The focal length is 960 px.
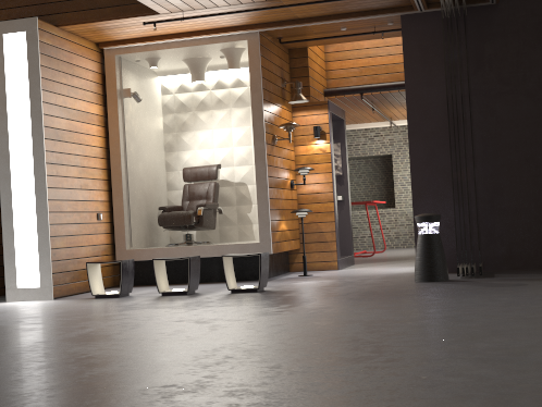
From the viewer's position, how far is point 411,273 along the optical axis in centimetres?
1141

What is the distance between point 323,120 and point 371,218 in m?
7.97

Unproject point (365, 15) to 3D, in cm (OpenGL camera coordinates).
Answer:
(108, 216, -1118)

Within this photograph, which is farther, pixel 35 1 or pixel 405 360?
pixel 35 1

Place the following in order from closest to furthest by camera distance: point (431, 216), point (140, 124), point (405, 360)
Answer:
point (405, 360) < point (431, 216) < point (140, 124)

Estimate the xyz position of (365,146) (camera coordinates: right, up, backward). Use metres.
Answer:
(2.02, 1.23, -20.94)

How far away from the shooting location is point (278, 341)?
220 inches

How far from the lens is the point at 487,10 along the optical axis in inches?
440

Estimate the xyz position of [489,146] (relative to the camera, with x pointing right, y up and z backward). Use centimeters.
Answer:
(249, 65, -1115)

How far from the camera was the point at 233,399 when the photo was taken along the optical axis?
3780 mm

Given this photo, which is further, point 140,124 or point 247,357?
point 140,124

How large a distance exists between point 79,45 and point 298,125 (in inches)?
113

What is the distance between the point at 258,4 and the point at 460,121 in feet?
8.52

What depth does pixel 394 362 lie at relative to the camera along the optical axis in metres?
4.52

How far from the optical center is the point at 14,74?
34.3ft

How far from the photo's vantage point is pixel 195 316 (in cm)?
748

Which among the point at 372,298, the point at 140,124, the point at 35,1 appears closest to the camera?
the point at 372,298

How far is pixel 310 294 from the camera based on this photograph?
357 inches

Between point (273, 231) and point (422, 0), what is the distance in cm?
323

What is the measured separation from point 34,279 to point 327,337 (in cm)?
558

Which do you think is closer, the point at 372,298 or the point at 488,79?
the point at 372,298

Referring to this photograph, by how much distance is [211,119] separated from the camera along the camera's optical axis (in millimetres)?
13517

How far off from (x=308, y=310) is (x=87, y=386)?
3320mm
